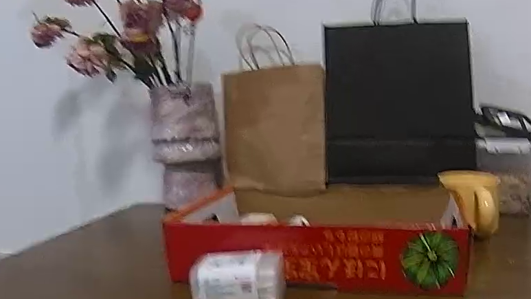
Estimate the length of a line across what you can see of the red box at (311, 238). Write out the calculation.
Physical size ≈ 31.9 cm
Edges: (164, 238), (470, 240)
Size in pixels = √((470 − 164)² + (240 − 238)²) = 306 px
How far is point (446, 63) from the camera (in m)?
0.751
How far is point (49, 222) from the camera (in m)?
1.261
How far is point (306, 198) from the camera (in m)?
0.728
